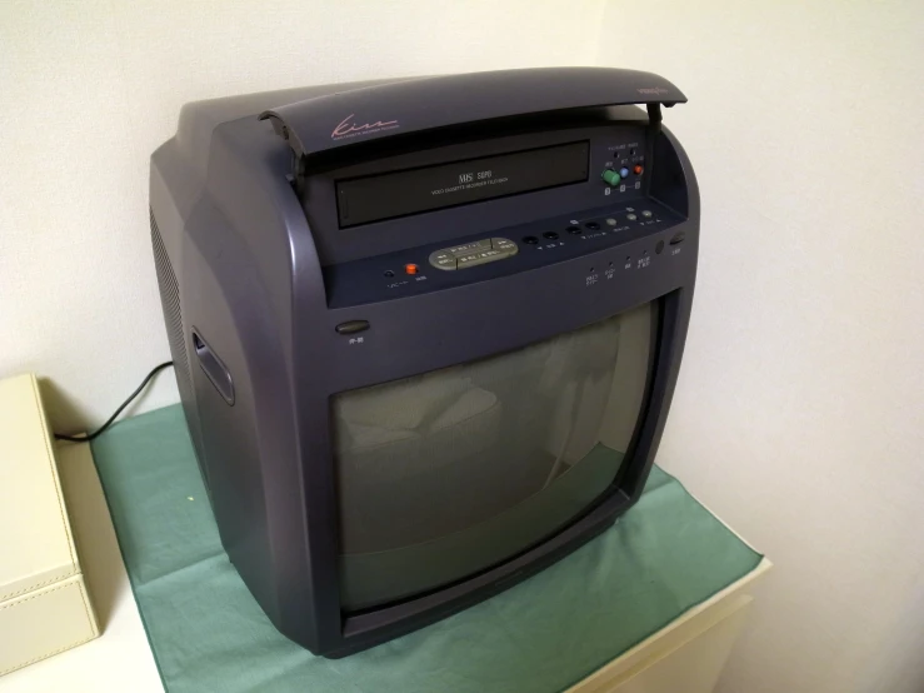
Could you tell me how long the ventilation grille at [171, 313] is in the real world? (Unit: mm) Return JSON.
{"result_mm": 172}
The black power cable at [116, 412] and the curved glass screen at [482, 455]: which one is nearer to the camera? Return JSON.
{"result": "curved glass screen"}
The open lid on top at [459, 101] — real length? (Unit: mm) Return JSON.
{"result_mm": 281}
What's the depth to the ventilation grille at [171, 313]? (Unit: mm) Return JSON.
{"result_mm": 810}
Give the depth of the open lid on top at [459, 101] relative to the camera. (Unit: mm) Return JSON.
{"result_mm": 624}
